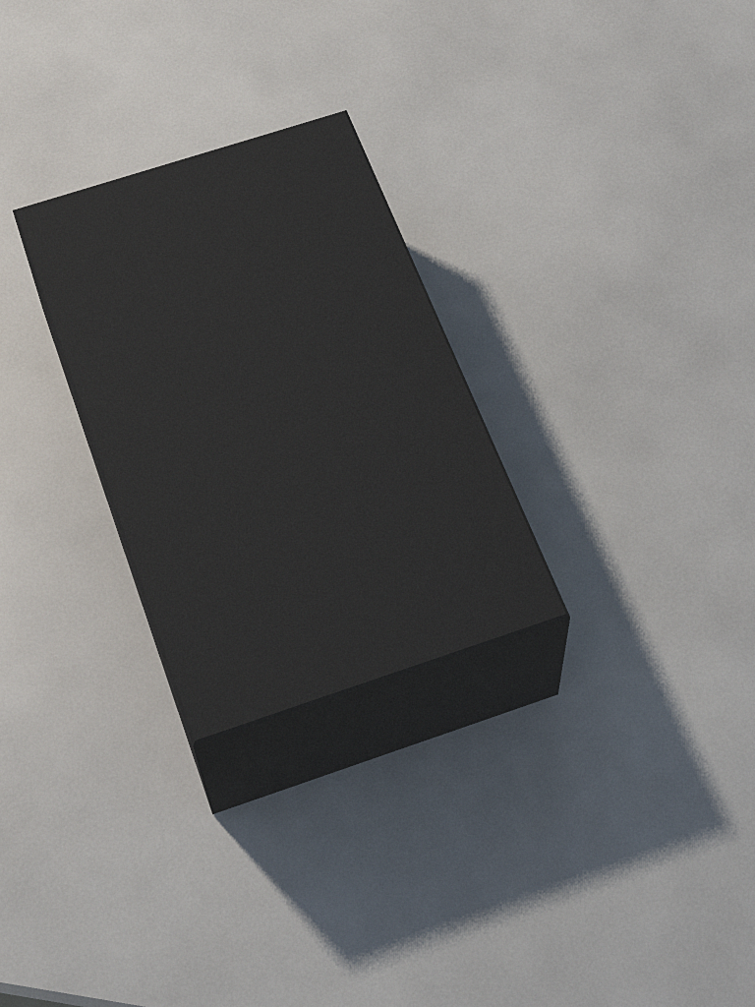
What is the depth value of the box @ 292,460? A rough figure will do.
49 centimetres
I need to know which is nearer the camera, pixel 565,108 or pixel 519,945.
pixel 519,945
100 centimetres — is pixel 202,712 closer than that to the camera?
yes
Which is the closer of the two, pixel 238,488 or pixel 323,83?
pixel 238,488
How far is pixel 108,399 from where the picture was taken? A rough figure will do.
50 centimetres
Taking 100 centimetres as the threshold, is pixel 744,578 beyond it from the camera?
no
